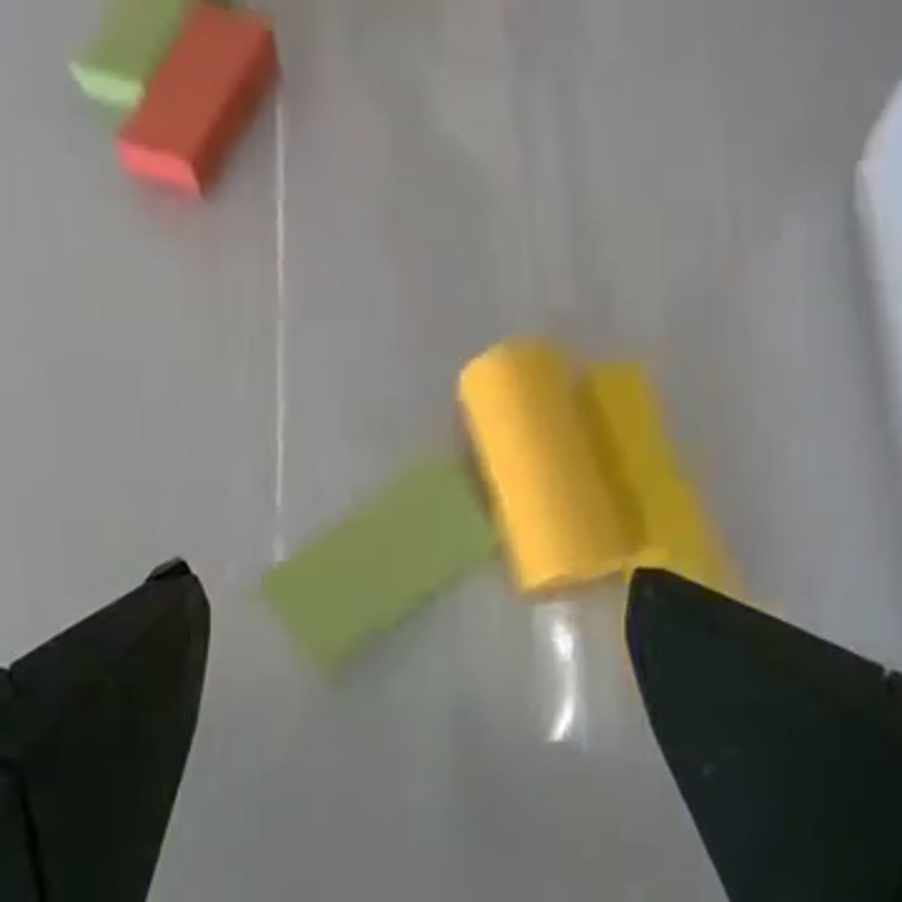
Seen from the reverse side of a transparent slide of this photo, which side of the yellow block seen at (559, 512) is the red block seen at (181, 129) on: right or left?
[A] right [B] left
[A] right
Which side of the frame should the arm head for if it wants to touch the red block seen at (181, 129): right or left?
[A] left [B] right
[A] left
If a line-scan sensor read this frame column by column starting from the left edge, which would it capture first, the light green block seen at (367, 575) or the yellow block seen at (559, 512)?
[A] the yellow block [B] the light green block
[B] the light green block
